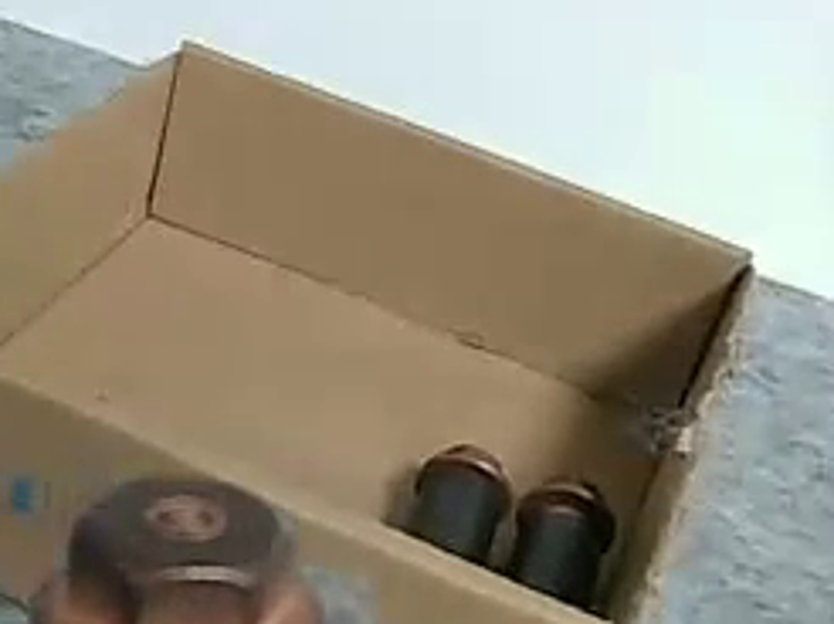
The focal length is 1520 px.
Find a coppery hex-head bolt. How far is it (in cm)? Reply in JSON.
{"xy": [184, 601], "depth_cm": 10.8}
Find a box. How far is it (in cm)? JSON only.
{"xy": [242, 279], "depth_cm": 39.4}
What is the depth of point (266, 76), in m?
0.378
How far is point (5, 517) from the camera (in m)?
0.278
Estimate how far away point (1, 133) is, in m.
0.435
